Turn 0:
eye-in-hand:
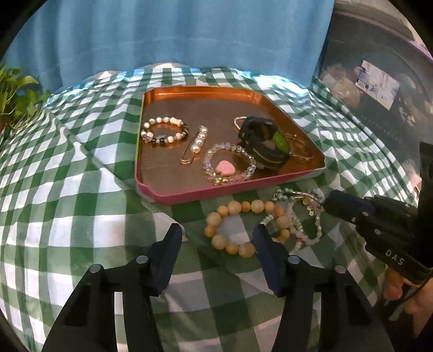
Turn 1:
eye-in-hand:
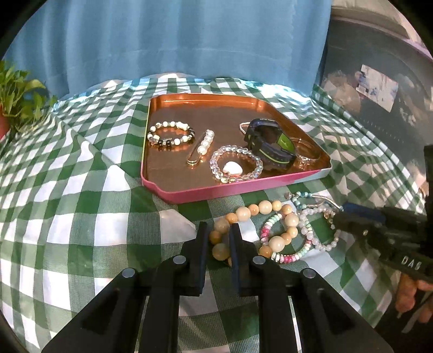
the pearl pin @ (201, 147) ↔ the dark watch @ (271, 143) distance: 3.3 inches.
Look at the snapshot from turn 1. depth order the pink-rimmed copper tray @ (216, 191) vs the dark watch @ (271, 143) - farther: The dark watch.
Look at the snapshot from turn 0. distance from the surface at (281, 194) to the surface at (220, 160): 3.1 inches.
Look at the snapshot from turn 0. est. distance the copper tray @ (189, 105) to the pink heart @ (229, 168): 6.6 inches.
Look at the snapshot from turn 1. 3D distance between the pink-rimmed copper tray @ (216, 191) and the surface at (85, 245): 5.0 inches.
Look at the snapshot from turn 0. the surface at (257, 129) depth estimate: 7.7 inches.
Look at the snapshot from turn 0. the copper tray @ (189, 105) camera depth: 10.9 inches.
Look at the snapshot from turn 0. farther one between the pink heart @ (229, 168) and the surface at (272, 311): The pink heart @ (229, 168).
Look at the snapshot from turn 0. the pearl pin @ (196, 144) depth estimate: 7.7 inches.
